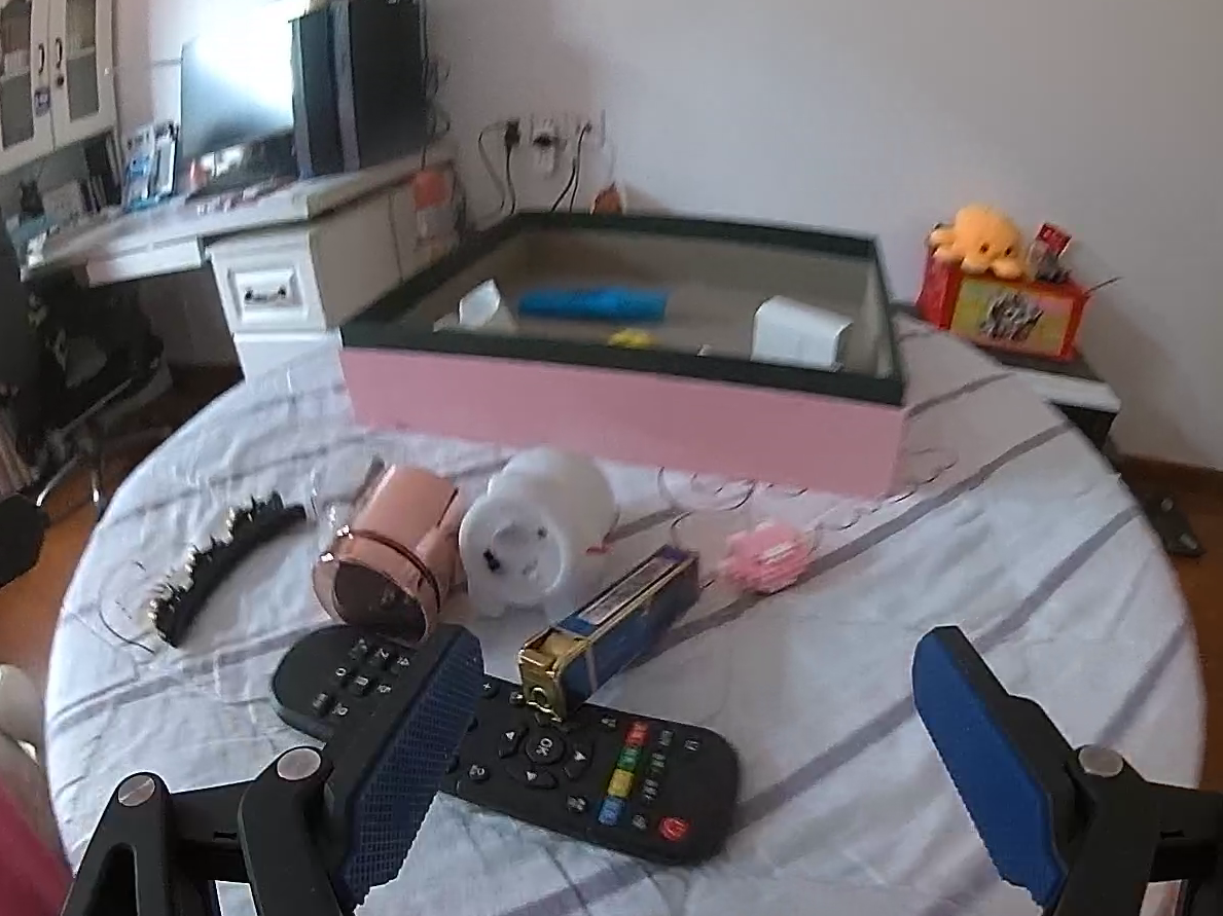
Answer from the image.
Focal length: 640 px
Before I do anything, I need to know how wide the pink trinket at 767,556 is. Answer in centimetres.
It measures about 3.1 centimetres.
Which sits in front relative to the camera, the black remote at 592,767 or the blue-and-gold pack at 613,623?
The black remote, it seems.
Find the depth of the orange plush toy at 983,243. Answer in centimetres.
Looks like 108.0 centimetres.
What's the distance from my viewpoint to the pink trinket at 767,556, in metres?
The camera is 0.221 metres from the pink trinket at 767,556.
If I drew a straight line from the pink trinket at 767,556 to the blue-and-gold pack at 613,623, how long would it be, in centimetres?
Around 6.4 centimetres, point to point.
